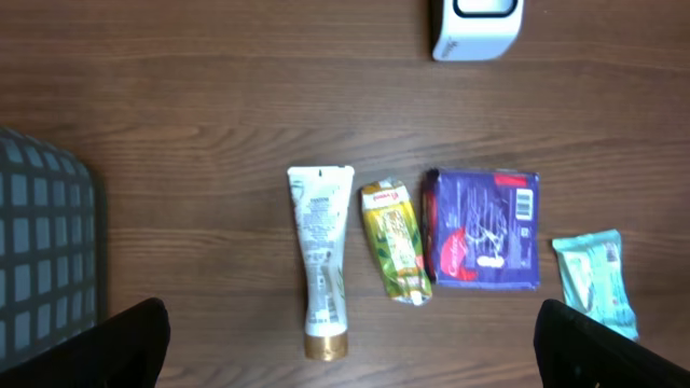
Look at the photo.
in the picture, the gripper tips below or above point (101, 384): above
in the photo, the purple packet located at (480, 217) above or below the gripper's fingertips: above
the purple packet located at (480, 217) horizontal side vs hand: right
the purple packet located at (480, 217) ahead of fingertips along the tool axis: 25.5 centimetres
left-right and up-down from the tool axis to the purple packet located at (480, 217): right by 14.2 centimetres, then down by 11.2 centimetres
